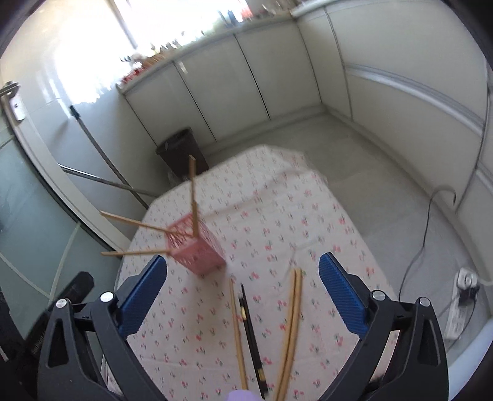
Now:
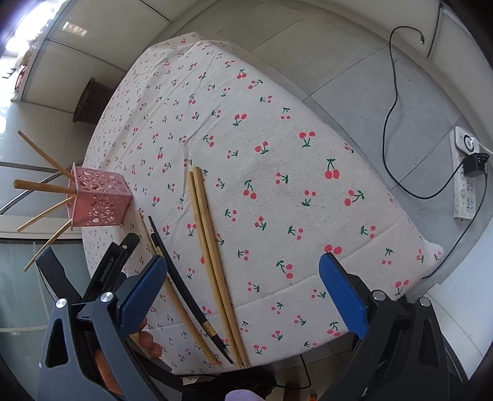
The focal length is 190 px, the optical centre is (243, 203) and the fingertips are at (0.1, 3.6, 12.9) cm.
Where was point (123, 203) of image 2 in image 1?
[214, 262]
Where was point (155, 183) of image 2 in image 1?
[257, 264]
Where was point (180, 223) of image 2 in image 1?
[273, 299]
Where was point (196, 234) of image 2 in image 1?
[285, 310]
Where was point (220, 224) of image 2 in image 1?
[305, 308]
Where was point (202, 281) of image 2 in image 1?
[274, 340]
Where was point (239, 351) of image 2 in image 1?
[279, 394]
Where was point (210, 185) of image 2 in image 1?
[306, 283]
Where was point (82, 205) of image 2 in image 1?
[192, 247]
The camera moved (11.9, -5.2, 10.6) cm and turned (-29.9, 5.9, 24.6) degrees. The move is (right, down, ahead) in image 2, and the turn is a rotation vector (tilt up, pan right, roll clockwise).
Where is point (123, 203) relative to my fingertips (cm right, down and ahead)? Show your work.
Match in image 1: (214, 262)
Lens distortion: too large to triangulate
Depth by eye ≈ 26.5 cm
Right of the camera ≈ -19.5 cm
Down from the camera ≈ -0.1 cm
From the fingertips = (right, down, depth) - fingertips = (-19.5, -0.1, 26.5) - (0.1, 3.6, 12.9) = (-19.6, -3.7, 13.6) cm
Between the fingers? no
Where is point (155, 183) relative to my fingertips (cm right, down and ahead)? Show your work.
Match in image 1: (257, 264)
Lens distortion: too large to triangulate
Depth by eye ≈ 24.4 cm
Right of the camera ≈ -12.3 cm
Down from the camera ≈ -2.8 cm
From the fingertips = (right, down, depth) - fingertips = (-12.3, -2.8, 24.4) - (0.1, 3.6, 12.9) = (-12.4, -6.4, 11.5) cm
Between the fingers? no
